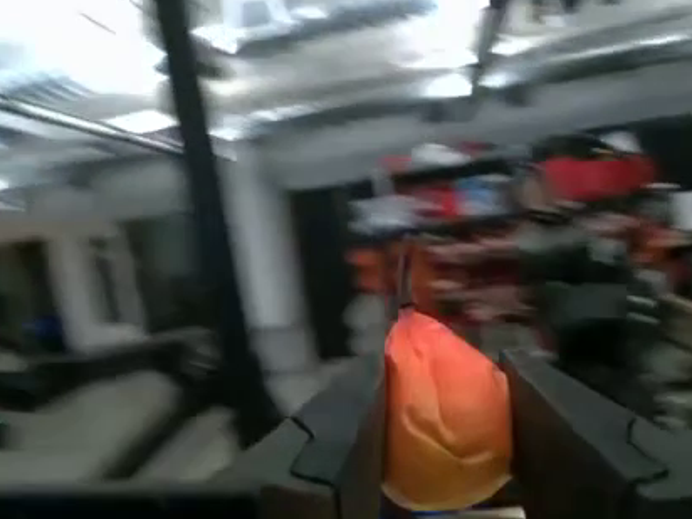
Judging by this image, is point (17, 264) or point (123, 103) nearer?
point (123, 103)

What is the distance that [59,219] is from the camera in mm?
4960

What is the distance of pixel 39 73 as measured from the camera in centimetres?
380.6

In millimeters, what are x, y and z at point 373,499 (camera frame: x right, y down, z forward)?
(4, 37, 83)

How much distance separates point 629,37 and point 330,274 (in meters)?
3.176

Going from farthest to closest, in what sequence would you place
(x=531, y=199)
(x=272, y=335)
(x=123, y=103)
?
(x=272, y=335), (x=123, y=103), (x=531, y=199)

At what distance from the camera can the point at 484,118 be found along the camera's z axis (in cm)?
476.2

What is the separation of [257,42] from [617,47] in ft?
9.560

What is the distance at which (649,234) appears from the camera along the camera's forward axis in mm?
1993

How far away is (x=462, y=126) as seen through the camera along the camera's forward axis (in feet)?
15.729

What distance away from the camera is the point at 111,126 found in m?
4.412

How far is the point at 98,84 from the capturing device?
402.0cm

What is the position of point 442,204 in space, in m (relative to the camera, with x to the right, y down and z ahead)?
(0.429, -0.243, 2.370)

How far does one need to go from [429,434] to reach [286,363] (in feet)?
16.338

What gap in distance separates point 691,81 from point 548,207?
11.558 feet

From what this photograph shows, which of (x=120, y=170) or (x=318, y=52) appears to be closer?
(x=318, y=52)

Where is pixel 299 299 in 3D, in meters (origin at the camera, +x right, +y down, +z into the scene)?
(-0.407, 0.369, 4.961)

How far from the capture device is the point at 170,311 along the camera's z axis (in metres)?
4.952

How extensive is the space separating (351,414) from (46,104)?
474.7cm

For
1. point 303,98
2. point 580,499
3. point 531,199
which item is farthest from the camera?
point 303,98

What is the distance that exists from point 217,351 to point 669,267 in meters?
1.993

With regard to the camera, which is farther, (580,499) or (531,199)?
(531,199)

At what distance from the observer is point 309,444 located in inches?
2.61
